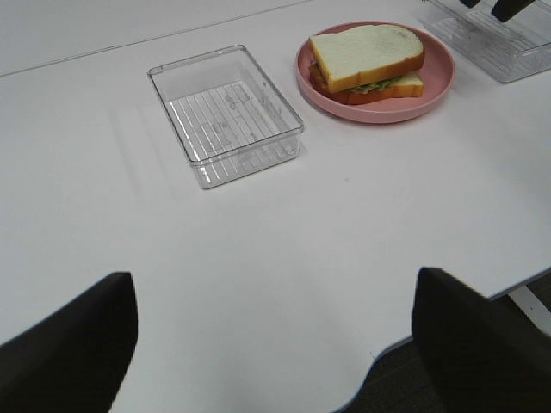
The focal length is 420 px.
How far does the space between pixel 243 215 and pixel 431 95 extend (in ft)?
0.984

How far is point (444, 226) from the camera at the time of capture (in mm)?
433

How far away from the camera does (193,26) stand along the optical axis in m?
0.708

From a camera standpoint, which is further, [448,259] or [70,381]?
[448,259]

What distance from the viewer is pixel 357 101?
1.801 ft

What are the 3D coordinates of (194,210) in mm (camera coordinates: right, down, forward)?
(-86, 24, 455)

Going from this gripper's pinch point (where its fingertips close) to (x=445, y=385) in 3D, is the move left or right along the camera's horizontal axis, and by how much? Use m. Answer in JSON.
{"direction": "right", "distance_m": 0.041}

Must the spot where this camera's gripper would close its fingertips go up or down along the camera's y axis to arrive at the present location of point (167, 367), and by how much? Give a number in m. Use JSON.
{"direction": "down", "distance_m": 0.115}

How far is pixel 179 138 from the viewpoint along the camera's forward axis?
470 millimetres

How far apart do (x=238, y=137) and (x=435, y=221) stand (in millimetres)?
248

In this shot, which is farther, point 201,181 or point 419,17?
point 419,17

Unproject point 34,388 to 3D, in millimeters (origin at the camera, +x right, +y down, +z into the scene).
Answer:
(-40, 33, 71)

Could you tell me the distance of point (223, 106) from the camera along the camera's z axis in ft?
1.867

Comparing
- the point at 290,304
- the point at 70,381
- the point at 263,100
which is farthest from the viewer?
the point at 263,100

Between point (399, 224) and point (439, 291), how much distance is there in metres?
0.343

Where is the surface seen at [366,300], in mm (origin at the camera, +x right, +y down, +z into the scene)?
(83, 101, 382)

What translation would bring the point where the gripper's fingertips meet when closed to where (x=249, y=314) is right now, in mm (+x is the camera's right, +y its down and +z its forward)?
(-22, 80, 256)

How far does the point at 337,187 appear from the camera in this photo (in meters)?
0.471

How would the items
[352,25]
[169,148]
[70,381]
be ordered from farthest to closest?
[352,25] > [169,148] > [70,381]

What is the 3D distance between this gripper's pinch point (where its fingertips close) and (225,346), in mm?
262

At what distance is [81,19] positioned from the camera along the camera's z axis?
73.1cm

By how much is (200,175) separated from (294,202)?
105 mm

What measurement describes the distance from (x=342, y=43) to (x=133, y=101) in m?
0.291

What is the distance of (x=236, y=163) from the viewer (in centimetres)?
46.6

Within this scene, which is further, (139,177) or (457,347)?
(139,177)

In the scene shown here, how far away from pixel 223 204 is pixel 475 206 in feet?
0.873

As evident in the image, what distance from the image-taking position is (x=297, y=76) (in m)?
0.573
